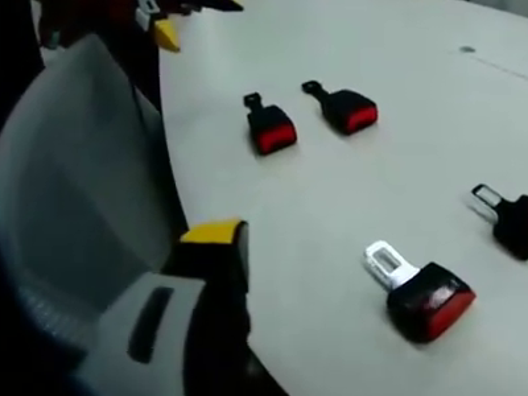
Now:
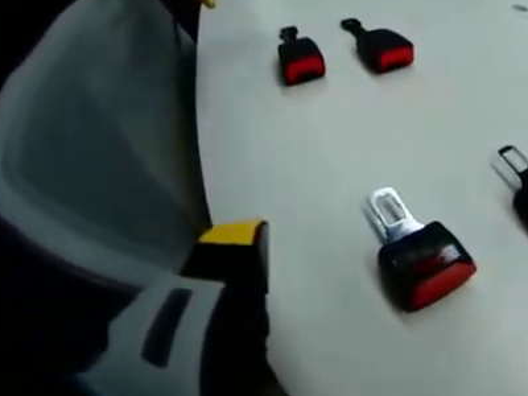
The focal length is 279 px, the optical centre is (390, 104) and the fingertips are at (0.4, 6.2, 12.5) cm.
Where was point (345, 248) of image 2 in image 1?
[353, 300]
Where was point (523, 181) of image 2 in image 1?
[498, 214]
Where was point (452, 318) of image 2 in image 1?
[463, 343]
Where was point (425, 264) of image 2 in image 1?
[431, 300]
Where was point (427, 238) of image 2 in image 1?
[426, 278]
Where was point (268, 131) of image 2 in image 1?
[253, 201]
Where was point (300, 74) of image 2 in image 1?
[273, 143]
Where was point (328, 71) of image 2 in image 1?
[299, 138]
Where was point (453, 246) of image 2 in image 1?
[452, 280]
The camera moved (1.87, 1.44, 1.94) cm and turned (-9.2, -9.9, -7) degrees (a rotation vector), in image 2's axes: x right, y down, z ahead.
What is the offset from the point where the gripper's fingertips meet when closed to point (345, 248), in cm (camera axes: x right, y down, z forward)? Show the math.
Same point in image 1: (353, 300)
Lens distortion: too large to triangulate
Depth by eye ≈ 17.1 cm
Right of the camera ≈ -3.1 cm
Down from the camera ≈ 9.9 cm
Offset = (right, down, depth) - fingertips = (-3.1, 9.9, 17.1) - (0.4, 6.2, 12.5) = (-3.5, 3.7, 4.6) cm
Is that point where the fingertips would close? no
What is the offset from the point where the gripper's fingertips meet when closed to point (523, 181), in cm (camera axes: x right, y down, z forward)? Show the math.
Same point in image 1: (498, 214)
Lens distortion: too large to triangulate
Depth by eye ≈ 19.4 cm
Right of the camera ≈ 10.3 cm
Down from the camera ≈ 6.0 cm
Offset = (right, down, depth) - fingertips = (10.3, 6.0, 19.4) - (0.4, 6.2, 12.5) = (9.9, -0.2, 6.9) cm
Is that point where the fingertips would close? no
